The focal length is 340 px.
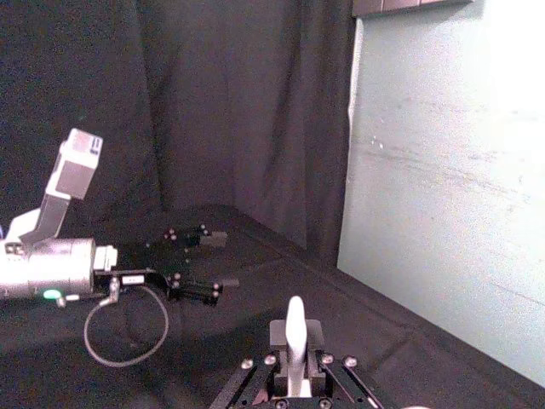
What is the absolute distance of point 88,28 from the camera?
64.0cm

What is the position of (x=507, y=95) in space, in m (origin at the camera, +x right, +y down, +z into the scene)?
(0.433, -0.203, 0.612)

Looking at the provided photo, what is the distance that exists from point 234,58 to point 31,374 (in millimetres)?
697

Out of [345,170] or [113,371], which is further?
[345,170]

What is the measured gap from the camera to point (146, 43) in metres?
0.69

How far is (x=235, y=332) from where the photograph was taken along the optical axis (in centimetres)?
44.6

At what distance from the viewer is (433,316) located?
2.653ft

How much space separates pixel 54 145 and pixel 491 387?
2.715 feet

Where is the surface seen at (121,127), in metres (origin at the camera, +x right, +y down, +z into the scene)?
(-0.329, -0.170, 0.730)

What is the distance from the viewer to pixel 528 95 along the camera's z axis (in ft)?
1.93

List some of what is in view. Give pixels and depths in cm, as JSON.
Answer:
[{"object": "handle", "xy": [295, 329], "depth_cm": 14.5}]

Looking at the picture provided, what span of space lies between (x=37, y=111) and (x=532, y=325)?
1050 millimetres

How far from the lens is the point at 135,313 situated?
0.48 metres

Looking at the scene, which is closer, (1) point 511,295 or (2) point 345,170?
(1) point 511,295

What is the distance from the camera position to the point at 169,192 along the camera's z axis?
2.789 feet

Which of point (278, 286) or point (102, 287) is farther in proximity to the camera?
point (278, 286)

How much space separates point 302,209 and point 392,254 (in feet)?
0.89

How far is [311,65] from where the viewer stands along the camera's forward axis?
0.83 meters
